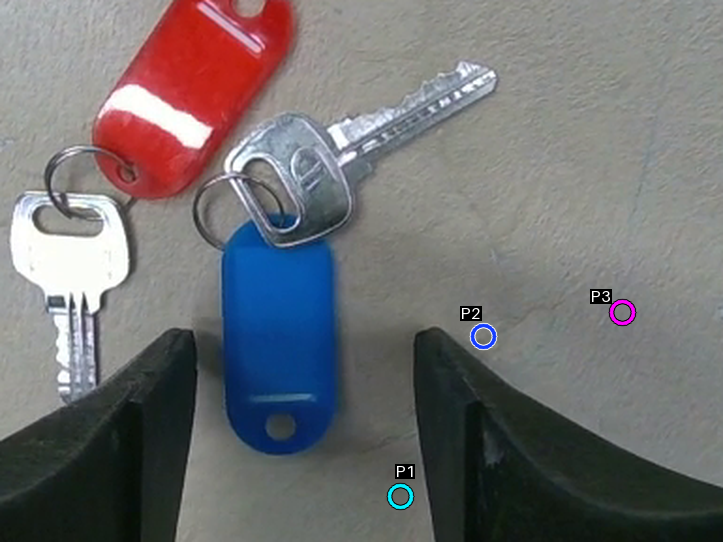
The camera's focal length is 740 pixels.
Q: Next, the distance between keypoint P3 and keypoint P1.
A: Approx. 6.2 cm
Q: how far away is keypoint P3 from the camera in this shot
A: Approx. 15.2 cm
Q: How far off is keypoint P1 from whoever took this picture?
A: Approx. 16.4 cm
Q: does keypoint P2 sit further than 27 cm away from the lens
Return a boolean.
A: False
